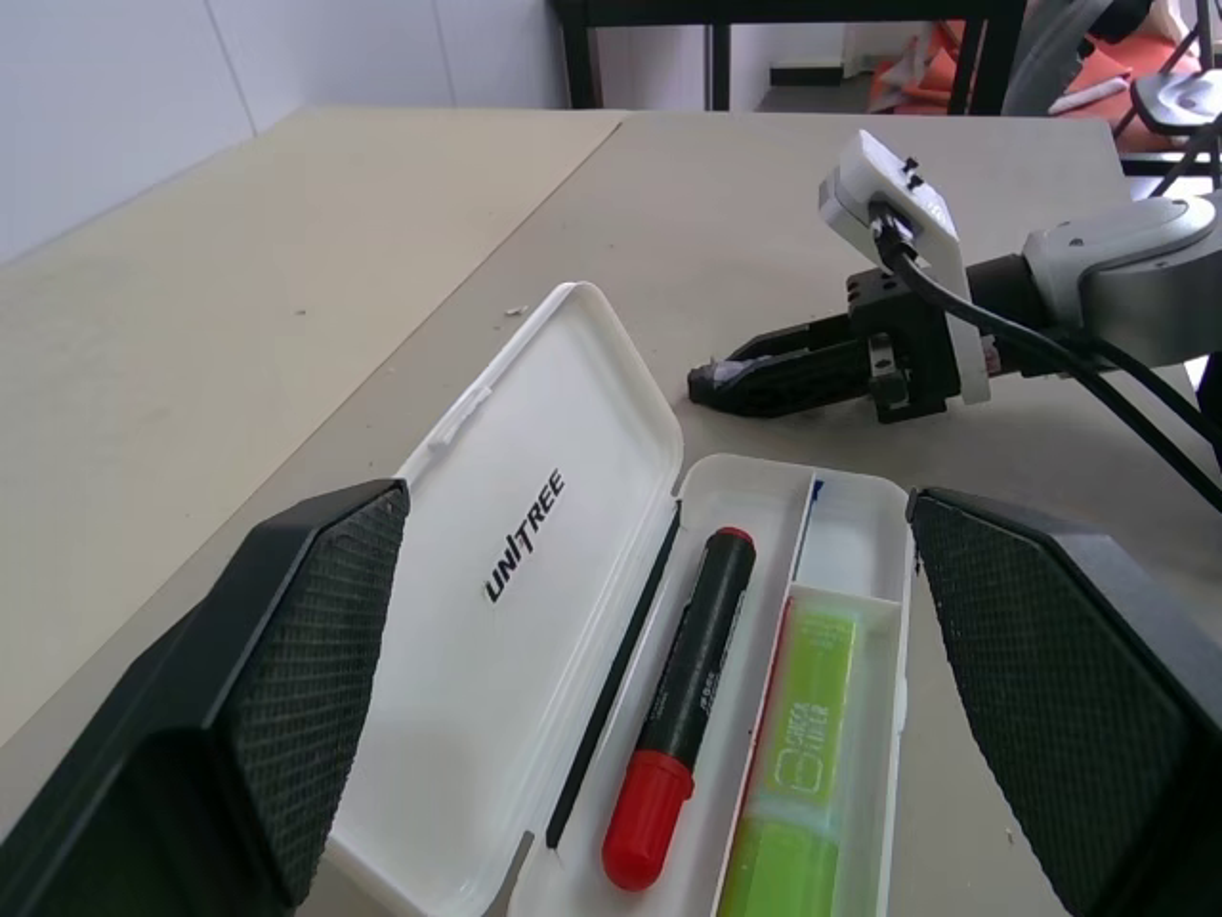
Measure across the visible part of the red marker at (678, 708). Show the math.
Real size ≈ 1.7 cm
Opposite edges: (653, 700), (707, 718)
Size in the image = √((707 − 653)² + (718 − 700)²) = 57 px
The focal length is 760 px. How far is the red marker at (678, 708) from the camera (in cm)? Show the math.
Distance = focal length × real size / size in the image = 760 × 1.7 / 57 = 22.7 cm
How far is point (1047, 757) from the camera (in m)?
0.07
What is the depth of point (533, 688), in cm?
22.3
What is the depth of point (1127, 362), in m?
0.27
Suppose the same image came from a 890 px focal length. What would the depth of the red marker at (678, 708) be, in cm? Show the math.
Distance = focal length × real size / size in the image = 890 × 1.7 / 57 = 26.5 cm
